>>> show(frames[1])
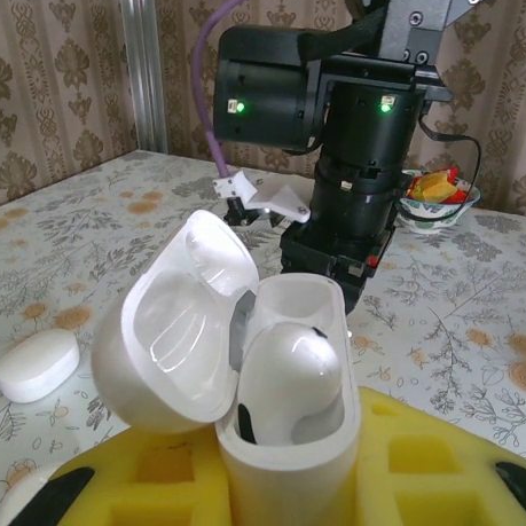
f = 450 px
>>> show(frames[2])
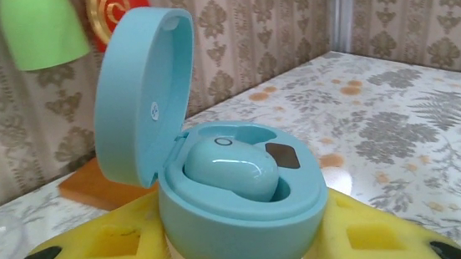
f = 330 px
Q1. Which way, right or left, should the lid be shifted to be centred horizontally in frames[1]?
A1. right

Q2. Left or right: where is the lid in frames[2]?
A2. left

